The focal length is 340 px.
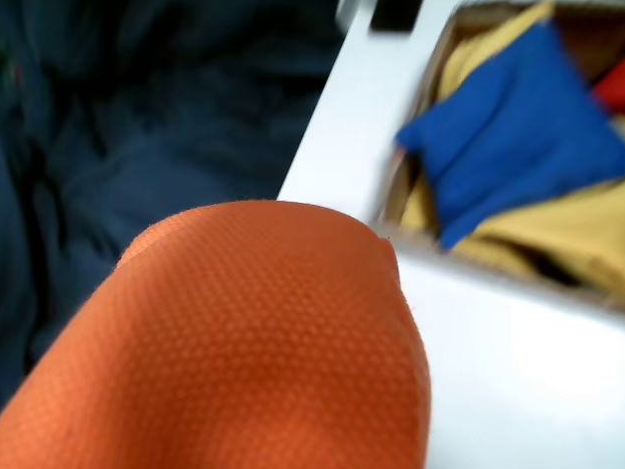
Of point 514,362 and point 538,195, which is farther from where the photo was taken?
point 514,362

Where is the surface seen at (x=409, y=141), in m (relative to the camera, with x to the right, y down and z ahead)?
(0.056, -0.054, 0.200)

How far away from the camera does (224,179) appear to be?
1.212ft

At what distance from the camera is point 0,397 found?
0.40 metres

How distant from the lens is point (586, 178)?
0.15 meters

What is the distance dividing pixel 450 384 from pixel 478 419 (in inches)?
1.08

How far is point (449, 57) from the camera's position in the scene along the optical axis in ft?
0.71

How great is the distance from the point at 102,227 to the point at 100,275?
0.06m

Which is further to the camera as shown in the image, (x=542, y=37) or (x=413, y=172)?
(x=413, y=172)

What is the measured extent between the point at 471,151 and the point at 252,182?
23.7 cm

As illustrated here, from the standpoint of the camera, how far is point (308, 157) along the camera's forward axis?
304 millimetres

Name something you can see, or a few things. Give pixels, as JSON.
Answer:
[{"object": "bag", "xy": [255, 354]}]

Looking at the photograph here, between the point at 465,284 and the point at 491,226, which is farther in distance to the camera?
the point at 465,284

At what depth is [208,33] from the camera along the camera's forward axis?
380 millimetres

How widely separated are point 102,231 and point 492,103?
416 millimetres

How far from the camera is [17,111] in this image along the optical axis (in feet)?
1.56

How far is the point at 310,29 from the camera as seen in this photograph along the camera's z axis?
0.37 meters

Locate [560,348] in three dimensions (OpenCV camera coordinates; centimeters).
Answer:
(15.7, 7.2, 21.7)
